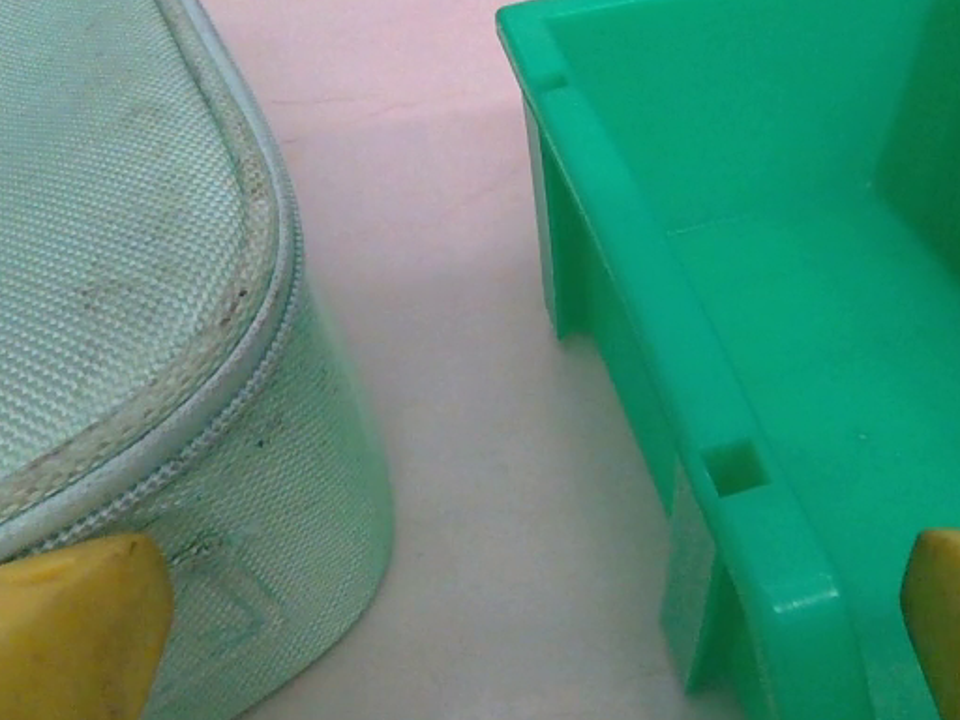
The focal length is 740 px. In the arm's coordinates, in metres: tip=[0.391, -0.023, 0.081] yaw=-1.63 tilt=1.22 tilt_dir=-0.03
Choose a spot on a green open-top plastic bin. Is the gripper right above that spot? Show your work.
Green open-top plastic bin: pixel (820, 280)
Spot straight below the gripper: (560, 717)
Error right in the image: about 0.076 m
Error up in the image: about 0.106 m
Image right, in the arm's axes = (cos(yaw), sin(yaw)) = (cos(-1.63), sin(-1.63)) = (-0.059, -0.998)
Image up, in the arm's axes = (-sin(yaw), cos(yaw)) = (0.998, -0.059)
Move = error right * image right + error up * image up = 0.076 * (-0.059, -0.998) + 0.106 * (0.998, -0.059) = (0.101, -0.082) m
Target = tip + move = (0.391, -0.023) + (0.101, -0.082) = (0.492, -0.105) m
Distance to move = sqrt(0.101^2 + (-0.082)^2) = 0.130 m
Lined up (within 0.02 m)? 0.130 >= 0.02, so no
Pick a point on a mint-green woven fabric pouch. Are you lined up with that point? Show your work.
Mint-green woven fabric pouch: pixel (89, 224)
Spot straight below the gripper: (560, 717)
Error right in the image: about -0.065 m
Error up in the image: about 0.045 m
Image right, in the arm's axes = (cos(yaw), sin(yaw)) = (cos(-1.63), sin(-1.63)) = (-0.059, -0.998)
Image up, in the arm's axes = (-sin(yaw), cos(yaw)) = (0.998, -0.059)
Move = error right * image right + error up * image up = -0.065 * (-0.059, -0.998) + 0.045 * (0.998, -0.059) = (0.049, 0.062) m
Target = tip + move = (0.391, -0.023) + (0.049, 0.062) = (0.440, 0.039) m
Distance to move = sqrt(0.049^2 + 0.062^2) = 0.079 m
Lined up (within 0.02 m)? 0.079 >= 0.02, so no
